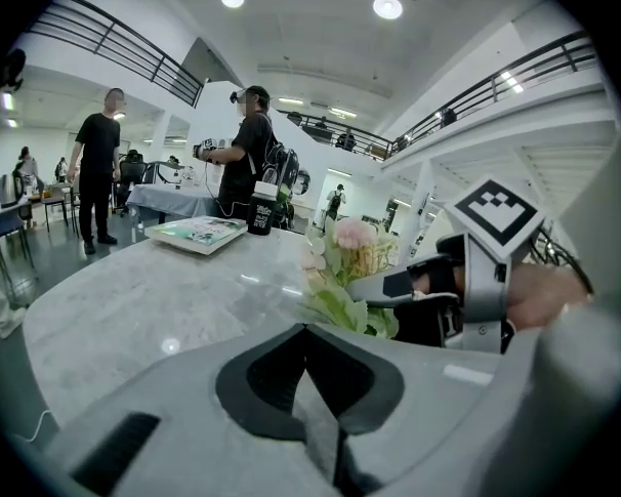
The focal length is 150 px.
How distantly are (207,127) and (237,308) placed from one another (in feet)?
15.231

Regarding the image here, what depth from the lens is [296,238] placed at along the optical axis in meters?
0.558

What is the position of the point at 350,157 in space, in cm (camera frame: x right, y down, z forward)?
(130.2, -289.8, 444.2)

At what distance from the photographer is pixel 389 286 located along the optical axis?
0.420 ft

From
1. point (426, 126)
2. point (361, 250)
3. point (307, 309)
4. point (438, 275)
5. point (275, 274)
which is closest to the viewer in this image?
point (438, 275)

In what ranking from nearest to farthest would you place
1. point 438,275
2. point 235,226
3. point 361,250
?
point 438,275 → point 361,250 → point 235,226

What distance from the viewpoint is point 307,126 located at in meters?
4.278

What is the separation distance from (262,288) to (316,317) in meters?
0.089

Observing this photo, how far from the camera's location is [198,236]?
241 millimetres

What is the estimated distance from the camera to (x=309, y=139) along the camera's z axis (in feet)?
10.555

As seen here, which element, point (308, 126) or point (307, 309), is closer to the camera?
point (307, 309)

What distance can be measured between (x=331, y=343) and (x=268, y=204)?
0.427 metres

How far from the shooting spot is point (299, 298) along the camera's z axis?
0.226m

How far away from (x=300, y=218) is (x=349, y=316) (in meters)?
3.200

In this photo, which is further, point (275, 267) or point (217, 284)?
point (275, 267)

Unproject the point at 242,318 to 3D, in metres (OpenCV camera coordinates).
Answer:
(-0.076, 0.079, 0.157)

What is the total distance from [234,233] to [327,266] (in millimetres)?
253

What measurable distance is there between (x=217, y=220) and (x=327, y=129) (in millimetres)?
5607

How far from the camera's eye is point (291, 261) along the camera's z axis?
1.137ft

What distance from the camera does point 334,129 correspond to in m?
4.333

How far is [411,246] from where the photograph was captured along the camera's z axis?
269.0 centimetres

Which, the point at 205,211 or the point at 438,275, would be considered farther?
the point at 205,211

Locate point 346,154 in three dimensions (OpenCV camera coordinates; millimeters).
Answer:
(1167, -2982, 4406)
